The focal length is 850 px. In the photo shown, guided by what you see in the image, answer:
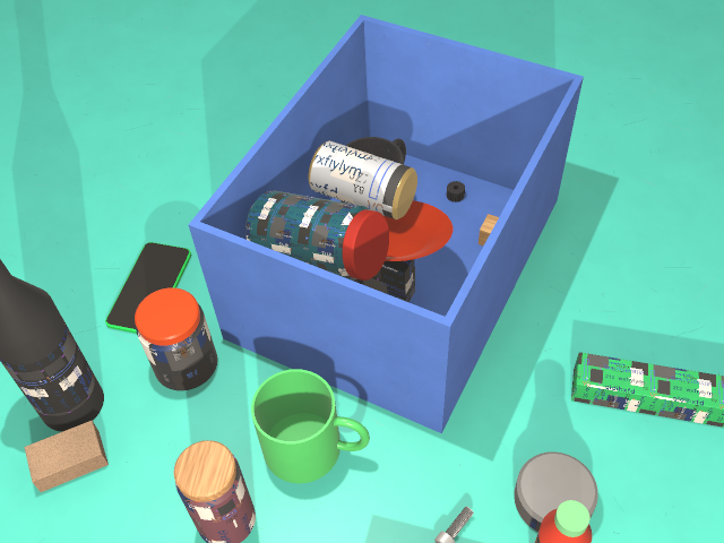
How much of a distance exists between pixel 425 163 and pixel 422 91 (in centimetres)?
12.9

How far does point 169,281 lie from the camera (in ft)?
3.665

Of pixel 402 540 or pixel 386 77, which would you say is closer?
pixel 402 540

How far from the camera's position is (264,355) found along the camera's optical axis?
1.047m

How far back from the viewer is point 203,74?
4.551 feet

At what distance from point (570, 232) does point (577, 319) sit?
144 millimetres

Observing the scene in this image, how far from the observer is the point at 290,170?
1054 mm

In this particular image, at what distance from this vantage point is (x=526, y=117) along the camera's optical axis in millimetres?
1091

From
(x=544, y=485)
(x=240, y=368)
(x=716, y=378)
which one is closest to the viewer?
(x=544, y=485)

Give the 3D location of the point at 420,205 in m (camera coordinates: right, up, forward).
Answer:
(0.074, 0.084, 1.074)

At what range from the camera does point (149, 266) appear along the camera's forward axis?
3.719 ft

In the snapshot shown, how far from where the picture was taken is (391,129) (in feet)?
4.022

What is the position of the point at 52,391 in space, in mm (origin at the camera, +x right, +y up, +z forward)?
(-338, -132, 926)

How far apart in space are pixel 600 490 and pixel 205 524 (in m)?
0.425

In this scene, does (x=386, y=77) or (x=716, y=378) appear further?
(x=386, y=77)

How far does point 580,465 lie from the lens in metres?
0.909

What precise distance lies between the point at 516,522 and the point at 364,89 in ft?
2.008

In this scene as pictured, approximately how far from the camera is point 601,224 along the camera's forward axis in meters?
1.159

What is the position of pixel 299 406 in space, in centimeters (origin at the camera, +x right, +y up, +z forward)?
(-7.3, -15.7, 98.3)

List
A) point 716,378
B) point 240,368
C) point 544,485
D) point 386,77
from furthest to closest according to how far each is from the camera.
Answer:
point 386,77
point 240,368
point 716,378
point 544,485

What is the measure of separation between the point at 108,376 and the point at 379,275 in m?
0.356

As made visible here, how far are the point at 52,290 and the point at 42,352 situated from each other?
270 millimetres

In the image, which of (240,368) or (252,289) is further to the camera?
(240,368)
